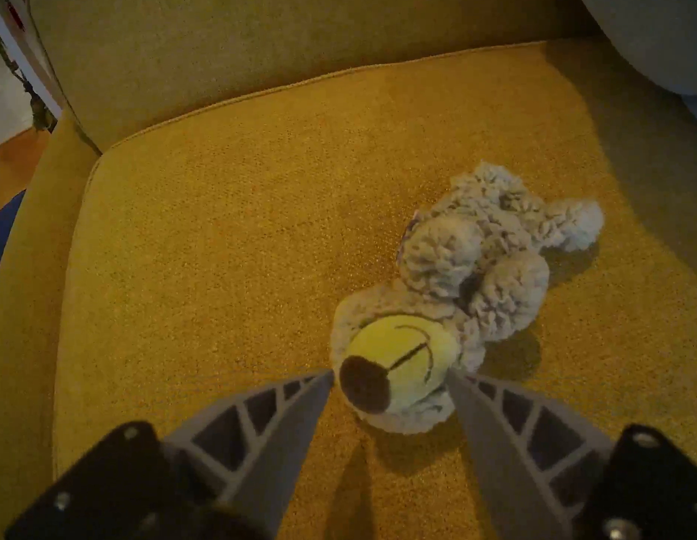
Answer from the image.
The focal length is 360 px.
> Which is farther away in this picture, the spot at pixel column 490, row 472 or the spot at pixel column 511, row 231?
spot at pixel column 511, row 231
> depth of the spot at pixel column 418, row 265
I need it in metres.
0.124
> Okay, the spot at pixel column 427, row 154 versus the spot at pixel column 199, row 20: which one's closer to the camera?
spot at pixel column 427, row 154
> Between the spot at pixel column 199, row 20 and the spot at pixel column 511, row 231, what's the distance, in metres?
0.320
> How far from the spot at pixel column 418, row 265 is the spot at pixel column 490, row 472, in metres?
0.067
> Range to the spot at pixel column 150, row 100, in metres?
0.330
